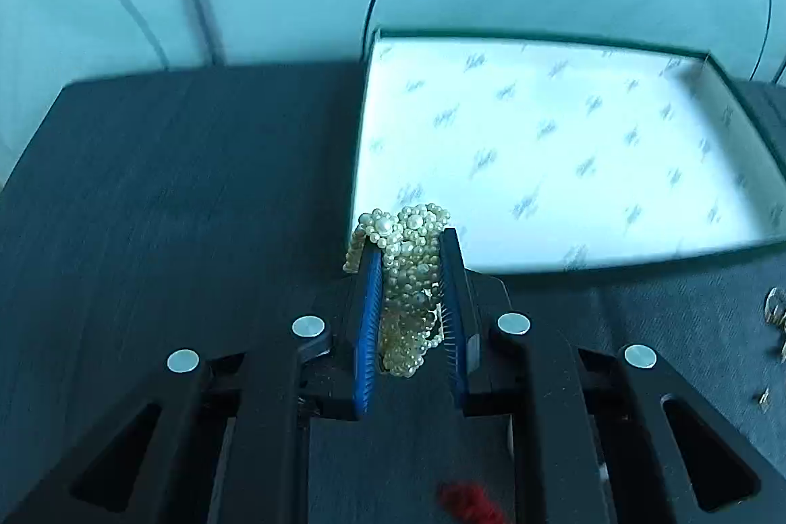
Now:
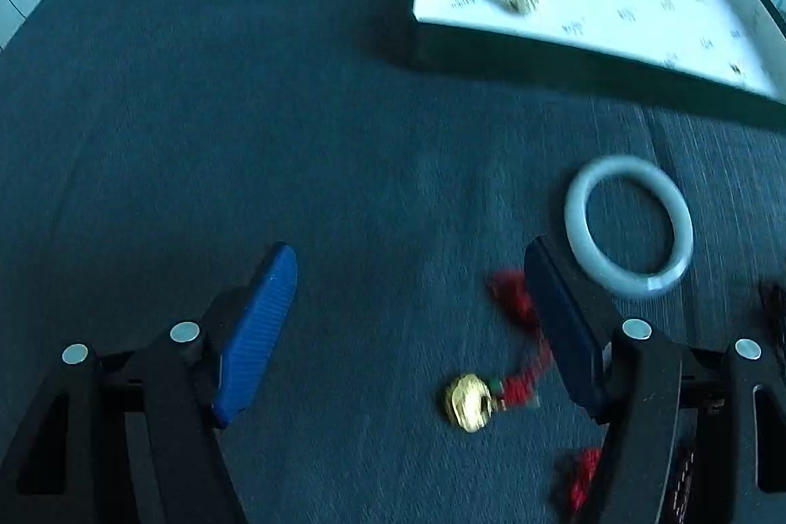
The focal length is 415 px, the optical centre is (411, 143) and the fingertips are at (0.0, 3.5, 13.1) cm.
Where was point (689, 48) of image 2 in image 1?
[655, 191]
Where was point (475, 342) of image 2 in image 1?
out of view
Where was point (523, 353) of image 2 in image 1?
out of view
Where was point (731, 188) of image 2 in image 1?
[693, 349]
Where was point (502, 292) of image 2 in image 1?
[450, 498]
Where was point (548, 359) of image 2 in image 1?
out of view
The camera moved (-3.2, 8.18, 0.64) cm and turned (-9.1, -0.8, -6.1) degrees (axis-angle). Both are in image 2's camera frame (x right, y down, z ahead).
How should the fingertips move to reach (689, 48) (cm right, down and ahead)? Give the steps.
Match in image 1: (655, 191)
Lens distortion: too large to triangulate
Depth ≈ 25.3 cm
Right of the camera ≈ 20.8 cm
Down from the camera ≈ -7.0 cm
Offset = (right, down, depth) - fingertips = (20.8, -7.0, 25.3) - (0.0, 3.5, 13.1) = (20.8, -10.5, 12.2) cm
Between the fingers? no
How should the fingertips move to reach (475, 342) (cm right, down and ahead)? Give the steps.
Match in image 1: out of view, so can't triangulate
Depth ≈ 14.3 cm
Right of the camera ≈ 2.4 cm
Down from the camera ≈ 7.6 cm
Offset = (right, down, depth) - fingertips = (2.4, 7.6, 14.3) - (0.0, 3.5, 13.1) = (2.4, 4.1, 1.2) cm
Between the fingers? no
